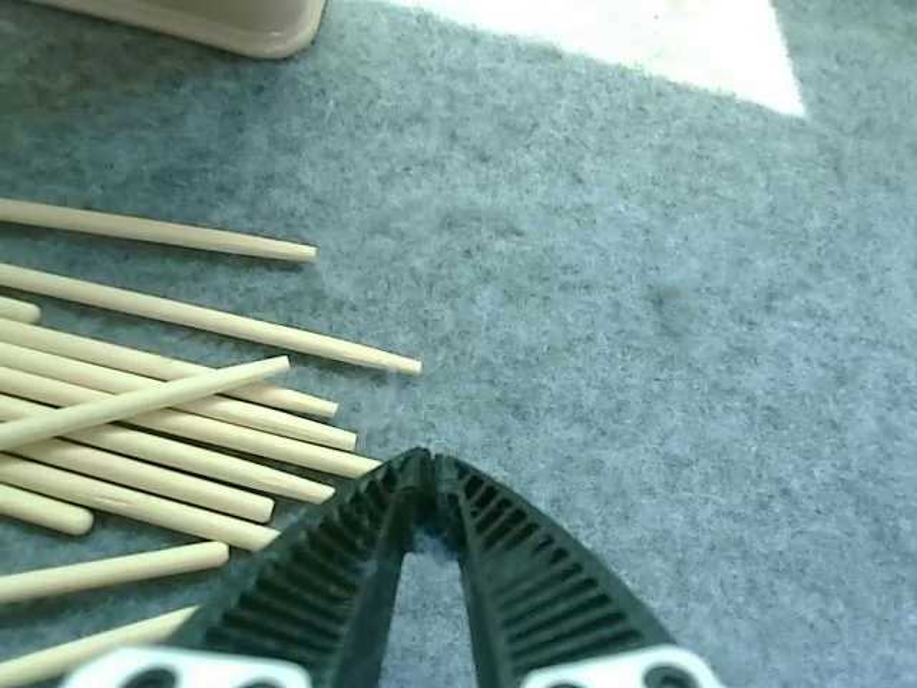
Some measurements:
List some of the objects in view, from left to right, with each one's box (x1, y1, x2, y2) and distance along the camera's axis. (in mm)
- wooden chopstick: [0, 198, 317, 262]; 163 mm
- wooden chopstick: [0, 264, 421, 374]; 161 mm
- wooden chopstick: [0, 318, 338, 417]; 153 mm
- wooden chopstick: [0, 357, 289, 450]; 143 mm
- wooden chopstick: [0, 483, 95, 536]; 140 mm
- wooden chopstick: [0, 341, 357, 452]; 150 mm
- wooden chopstick: [0, 297, 40, 324]; 155 mm
- wooden chopstick: [0, 366, 380, 477]; 148 mm
- wooden chopstick: [0, 542, 229, 603]; 138 mm
- wooden chopstick: [0, 606, 196, 688]; 130 mm
- wooden chopstick: [0, 394, 334, 503]; 151 mm
- wooden chopstick: [0, 453, 279, 550]; 141 mm
- wooden chopstick: [10, 439, 274, 523]; 145 mm

